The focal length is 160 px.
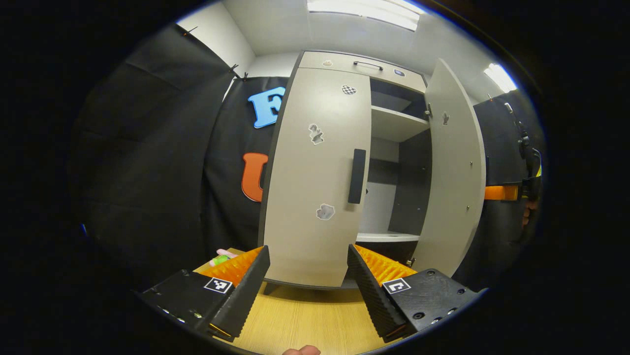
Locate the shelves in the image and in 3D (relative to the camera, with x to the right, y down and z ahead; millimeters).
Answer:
(396, 123), at (297, -229, 476)

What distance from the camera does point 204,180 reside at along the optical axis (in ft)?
2.54

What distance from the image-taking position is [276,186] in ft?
1.27

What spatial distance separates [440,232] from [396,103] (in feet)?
1.95

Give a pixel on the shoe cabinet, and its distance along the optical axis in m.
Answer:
(345, 63), 0.406 m

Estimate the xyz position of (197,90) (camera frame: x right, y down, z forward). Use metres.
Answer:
(-0.626, -0.542, 0.528)

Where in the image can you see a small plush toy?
(220, 256)

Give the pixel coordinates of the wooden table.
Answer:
[306,321]

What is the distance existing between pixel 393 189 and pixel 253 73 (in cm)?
131.8

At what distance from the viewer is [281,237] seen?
383mm

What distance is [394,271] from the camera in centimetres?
8.2

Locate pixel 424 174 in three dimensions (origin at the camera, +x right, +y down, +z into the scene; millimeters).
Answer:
(391, -25, 460)

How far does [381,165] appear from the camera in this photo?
2.255 feet

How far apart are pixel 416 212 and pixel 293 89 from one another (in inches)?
24.67

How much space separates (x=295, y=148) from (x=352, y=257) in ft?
1.06

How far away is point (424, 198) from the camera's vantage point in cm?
44.4

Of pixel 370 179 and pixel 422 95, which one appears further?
pixel 370 179

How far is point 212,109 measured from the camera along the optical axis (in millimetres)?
703

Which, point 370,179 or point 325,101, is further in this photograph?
point 370,179

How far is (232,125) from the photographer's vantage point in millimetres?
826
